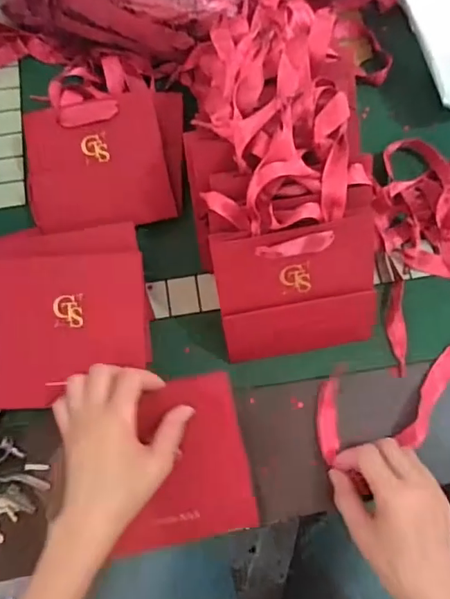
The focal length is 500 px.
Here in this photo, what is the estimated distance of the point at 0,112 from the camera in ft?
1.876

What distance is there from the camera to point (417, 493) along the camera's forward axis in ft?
1.286

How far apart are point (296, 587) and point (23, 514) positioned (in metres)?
0.305

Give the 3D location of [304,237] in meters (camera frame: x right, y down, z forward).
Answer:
(0.065, -0.051, 0.411)

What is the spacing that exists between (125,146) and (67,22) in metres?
0.162

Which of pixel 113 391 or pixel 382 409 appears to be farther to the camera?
pixel 382 409

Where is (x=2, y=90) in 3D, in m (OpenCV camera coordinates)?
(-0.258, -0.243, 0.579)

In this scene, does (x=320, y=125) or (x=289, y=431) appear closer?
(x=320, y=125)

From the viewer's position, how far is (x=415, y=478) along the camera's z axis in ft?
1.309

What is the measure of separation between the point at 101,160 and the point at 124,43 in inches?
5.54

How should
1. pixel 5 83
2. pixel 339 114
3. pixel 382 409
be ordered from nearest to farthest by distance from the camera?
pixel 339 114 → pixel 382 409 → pixel 5 83

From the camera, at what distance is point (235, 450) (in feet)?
1.504

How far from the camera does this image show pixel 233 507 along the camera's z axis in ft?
1.480

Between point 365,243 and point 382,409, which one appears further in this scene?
point 382,409

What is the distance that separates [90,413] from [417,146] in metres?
0.420

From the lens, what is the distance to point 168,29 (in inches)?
20.22

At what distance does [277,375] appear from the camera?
0.485 metres

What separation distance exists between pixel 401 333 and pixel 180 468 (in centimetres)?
24.2

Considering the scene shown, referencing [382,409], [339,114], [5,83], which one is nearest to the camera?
[339,114]

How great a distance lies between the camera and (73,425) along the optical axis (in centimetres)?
40.7

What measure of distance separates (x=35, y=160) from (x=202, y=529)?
15.87 inches

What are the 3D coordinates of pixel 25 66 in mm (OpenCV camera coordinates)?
(-236, -276, 589)

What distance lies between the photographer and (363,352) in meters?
0.480
